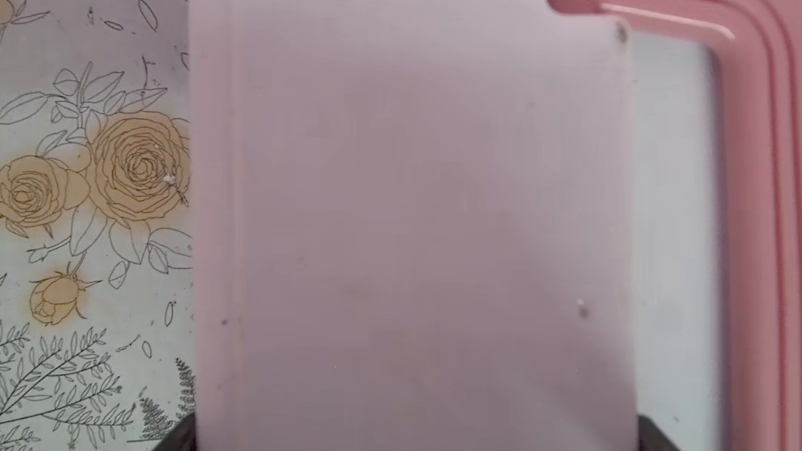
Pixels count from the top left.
### Within the frame, could more equal-width items be lined up side by side to the right of the pink-tinted tool kit than to its left?
no

### After a horizontal flip (left swapped with right), which half of the image would the pink-tinted tool kit be in, right or left?
left

